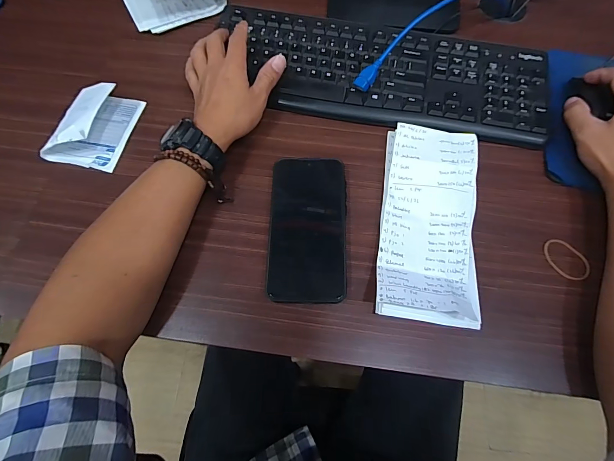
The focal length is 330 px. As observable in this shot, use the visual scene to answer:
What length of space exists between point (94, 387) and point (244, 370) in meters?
0.296

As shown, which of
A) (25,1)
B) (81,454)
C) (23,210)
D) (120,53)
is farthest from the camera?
(25,1)

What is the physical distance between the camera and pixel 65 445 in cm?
21.0

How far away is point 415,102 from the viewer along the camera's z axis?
0.396m

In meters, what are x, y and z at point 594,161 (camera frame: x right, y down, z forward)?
(0.305, -0.073, 0.347)

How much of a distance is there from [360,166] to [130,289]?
270 mm

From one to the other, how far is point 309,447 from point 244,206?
1.185 feet

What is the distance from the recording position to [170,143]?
328 millimetres

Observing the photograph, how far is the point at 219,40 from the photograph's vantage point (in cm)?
39.4

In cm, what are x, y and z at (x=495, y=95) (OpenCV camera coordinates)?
(22.8, -16.4, 39.7)

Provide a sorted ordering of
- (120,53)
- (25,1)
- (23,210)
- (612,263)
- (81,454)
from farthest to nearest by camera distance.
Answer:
(25,1)
(120,53)
(23,210)
(612,263)
(81,454)

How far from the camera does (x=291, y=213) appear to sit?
354mm

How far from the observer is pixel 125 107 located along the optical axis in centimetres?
42.1

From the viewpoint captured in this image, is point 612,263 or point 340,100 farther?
point 340,100

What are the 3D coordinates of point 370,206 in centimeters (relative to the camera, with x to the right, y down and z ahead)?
(7.2, -2.7, 36.8)

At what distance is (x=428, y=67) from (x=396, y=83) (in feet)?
0.171

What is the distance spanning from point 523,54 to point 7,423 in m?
0.628

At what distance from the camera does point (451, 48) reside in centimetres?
42.6

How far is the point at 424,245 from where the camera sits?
342 mm

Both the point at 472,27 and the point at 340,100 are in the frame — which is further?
the point at 472,27

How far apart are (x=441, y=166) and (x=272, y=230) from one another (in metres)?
0.197

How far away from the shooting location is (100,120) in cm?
41.6
